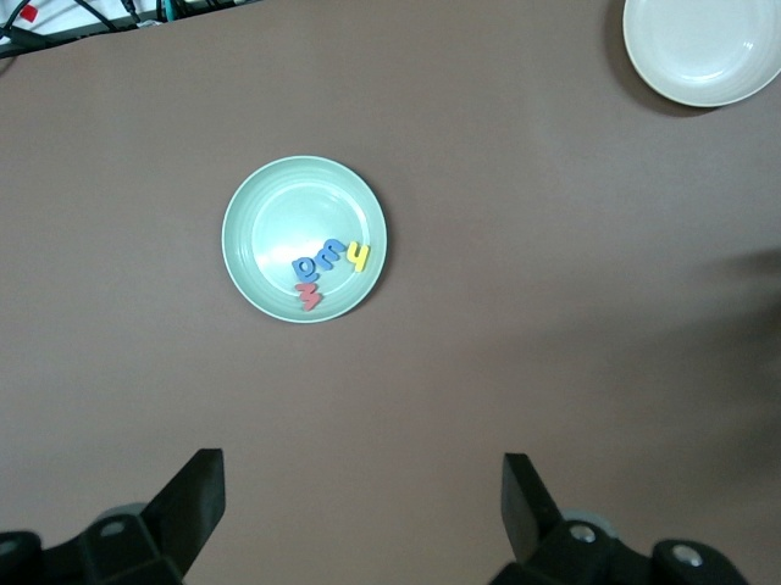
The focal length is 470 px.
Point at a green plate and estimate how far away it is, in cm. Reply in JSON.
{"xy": [302, 201], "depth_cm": 58.2}
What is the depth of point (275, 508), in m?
0.616
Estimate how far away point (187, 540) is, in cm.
12.3
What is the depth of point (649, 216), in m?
0.575
